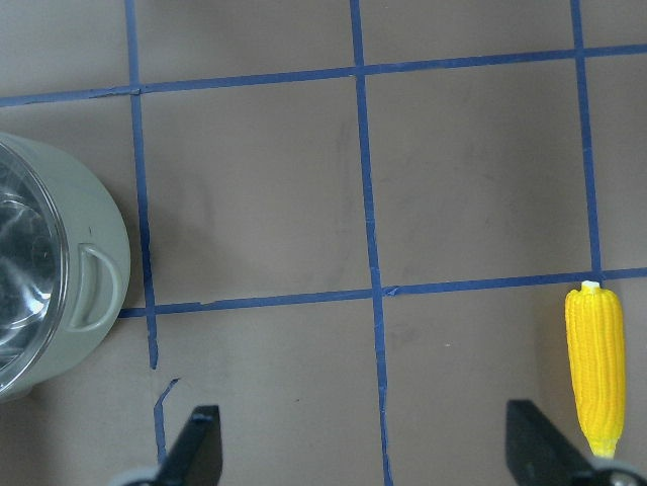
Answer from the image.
Aligning the claw with the lid near <32, 237> in the gripper's frame takes 29.2 centimeters to the left and 3.5 centimeters up.
In this image, the yellow corn near <593, 311> sits on the gripper's right.
From the lens, the lid near <32, 237> is about 44.3 centimeters away.
The forward distance from the fingertips along the gripper's pointing direction to the yellow corn near <593, 311> is 30.1 centimeters.
